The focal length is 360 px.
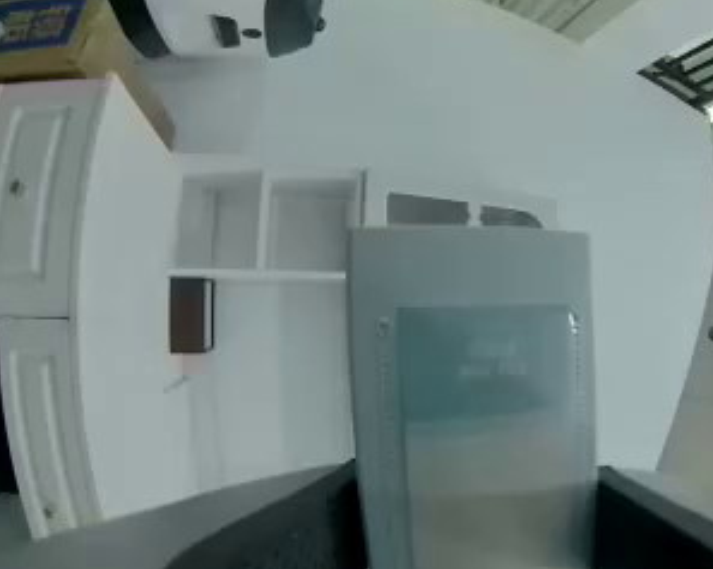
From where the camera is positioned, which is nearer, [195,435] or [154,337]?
[154,337]

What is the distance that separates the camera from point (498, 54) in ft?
4.48

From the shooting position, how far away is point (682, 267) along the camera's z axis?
1537mm

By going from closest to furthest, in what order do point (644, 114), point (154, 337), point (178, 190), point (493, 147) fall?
point (154, 337) < point (178, 190) < point (493, 147) < point (644, 114)

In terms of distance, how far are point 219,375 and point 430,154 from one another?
1.04 metres

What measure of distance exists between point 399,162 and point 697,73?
2.21 meters

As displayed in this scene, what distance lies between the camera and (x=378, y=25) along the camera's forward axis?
1.28m

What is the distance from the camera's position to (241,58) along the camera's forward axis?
1195 millimetres

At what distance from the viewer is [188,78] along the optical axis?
1163 mm

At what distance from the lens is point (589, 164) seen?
1427 millimetres

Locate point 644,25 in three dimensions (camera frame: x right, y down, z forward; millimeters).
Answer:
(1278, -1310, 1157)

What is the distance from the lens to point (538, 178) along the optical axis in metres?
1.37

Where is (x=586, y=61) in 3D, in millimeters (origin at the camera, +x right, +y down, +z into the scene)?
(1122, -1213, 1461)

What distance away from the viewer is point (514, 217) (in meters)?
1.04

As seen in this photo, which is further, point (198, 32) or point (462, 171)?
point (462, 171)

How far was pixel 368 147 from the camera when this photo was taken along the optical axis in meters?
1.25

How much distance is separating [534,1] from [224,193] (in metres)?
2.37

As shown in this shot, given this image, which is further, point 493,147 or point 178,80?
point 493,147

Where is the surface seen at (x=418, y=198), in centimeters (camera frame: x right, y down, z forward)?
(16.7, -24.5, 99.8)

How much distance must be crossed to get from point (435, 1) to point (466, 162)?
0.77 metres

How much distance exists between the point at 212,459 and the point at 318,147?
3.485 ft

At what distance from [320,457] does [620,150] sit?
197.8 cm

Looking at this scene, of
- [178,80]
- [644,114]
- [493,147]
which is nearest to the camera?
[178,80]
